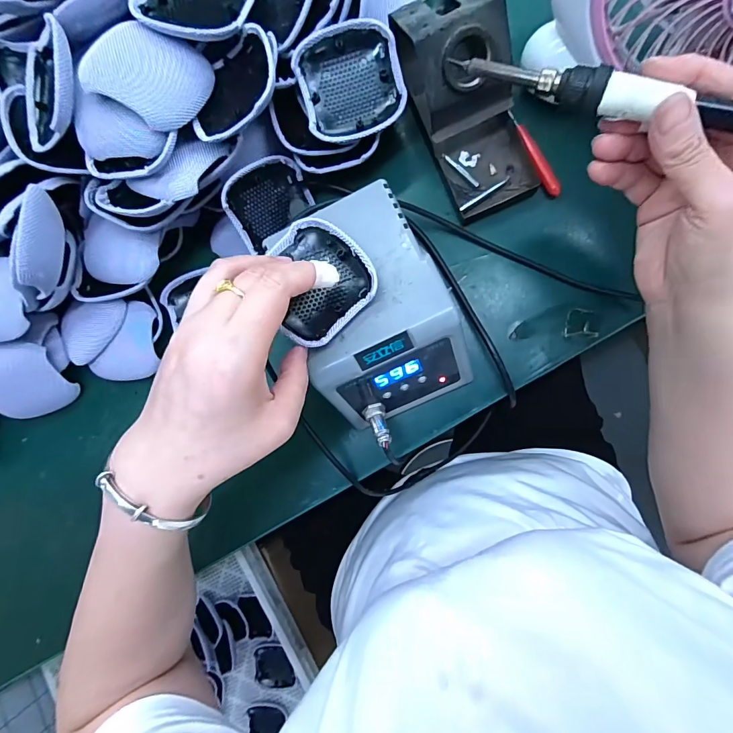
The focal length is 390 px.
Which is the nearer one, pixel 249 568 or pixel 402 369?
pixel 402 369

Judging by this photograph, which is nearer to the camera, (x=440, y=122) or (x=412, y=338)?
(x=412, y=338)

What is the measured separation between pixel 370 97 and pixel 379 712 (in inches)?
16.50

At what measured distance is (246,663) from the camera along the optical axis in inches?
27.01

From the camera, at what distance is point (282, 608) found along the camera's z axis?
0.689 meters

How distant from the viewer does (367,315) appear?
0.884 feet

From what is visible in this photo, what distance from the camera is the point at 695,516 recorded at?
1.018ft

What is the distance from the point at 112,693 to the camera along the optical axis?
10.16 inches

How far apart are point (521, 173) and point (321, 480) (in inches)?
13.00

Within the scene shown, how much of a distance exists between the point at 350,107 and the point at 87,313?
304mm

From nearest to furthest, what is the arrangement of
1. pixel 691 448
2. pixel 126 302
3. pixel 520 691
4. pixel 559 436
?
pixel 520 691, pixel 691 448, pixel 126 302, pixel 559 436

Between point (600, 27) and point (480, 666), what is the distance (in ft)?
1.328

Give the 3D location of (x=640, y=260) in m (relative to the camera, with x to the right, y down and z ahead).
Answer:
(0.182, -0.070, 0.258)

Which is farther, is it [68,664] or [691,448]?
[691,448]

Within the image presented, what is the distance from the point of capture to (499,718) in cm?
18.6

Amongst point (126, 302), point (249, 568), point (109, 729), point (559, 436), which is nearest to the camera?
point (109, 729)

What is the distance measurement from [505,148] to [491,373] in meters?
0.202

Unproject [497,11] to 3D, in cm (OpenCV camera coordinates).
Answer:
(9.2, -24.8, 27.1)

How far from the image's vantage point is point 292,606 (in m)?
0.701

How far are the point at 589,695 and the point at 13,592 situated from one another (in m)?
0.920

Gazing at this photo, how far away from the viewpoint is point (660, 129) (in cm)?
19.6

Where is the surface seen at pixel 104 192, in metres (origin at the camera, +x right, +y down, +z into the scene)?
(-0.221, -0.146, 0.326)

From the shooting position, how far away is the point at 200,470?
0.206 meters
